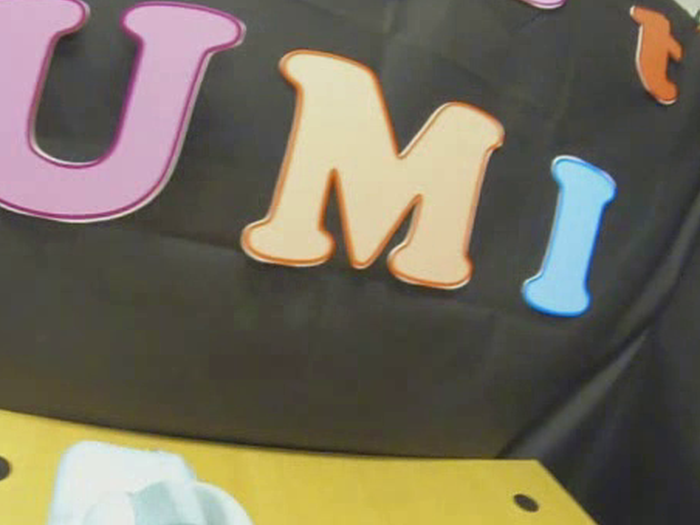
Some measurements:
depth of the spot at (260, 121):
54.3 centimetres.
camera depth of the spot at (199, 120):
51.3 centimetres.
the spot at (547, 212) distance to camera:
76.3 centimetres.
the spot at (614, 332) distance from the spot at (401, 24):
75.0 centimetres.
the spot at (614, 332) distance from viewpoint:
91.0 centimetres.
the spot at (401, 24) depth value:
58.6 centimetres.
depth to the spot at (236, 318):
61.0 centimetres.
